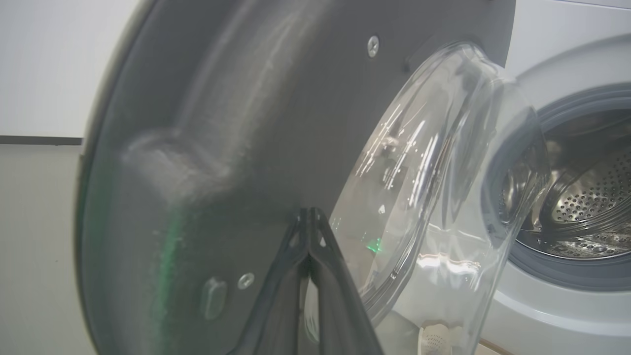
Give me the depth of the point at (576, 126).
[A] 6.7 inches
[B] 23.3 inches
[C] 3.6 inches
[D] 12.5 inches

D

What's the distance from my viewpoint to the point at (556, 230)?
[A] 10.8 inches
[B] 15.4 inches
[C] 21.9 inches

B

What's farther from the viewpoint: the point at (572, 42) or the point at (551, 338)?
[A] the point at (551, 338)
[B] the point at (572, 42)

A

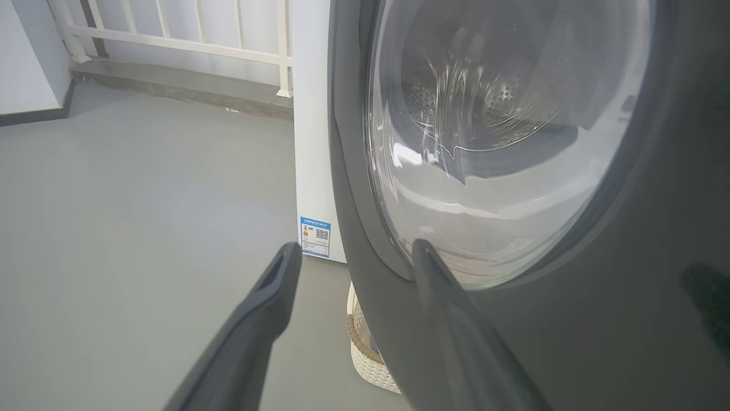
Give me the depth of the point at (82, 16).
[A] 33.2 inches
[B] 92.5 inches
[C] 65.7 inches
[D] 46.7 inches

D

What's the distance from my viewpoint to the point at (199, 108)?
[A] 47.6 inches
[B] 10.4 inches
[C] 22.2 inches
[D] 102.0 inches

A

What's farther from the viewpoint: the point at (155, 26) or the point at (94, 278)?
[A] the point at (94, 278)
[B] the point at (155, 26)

B

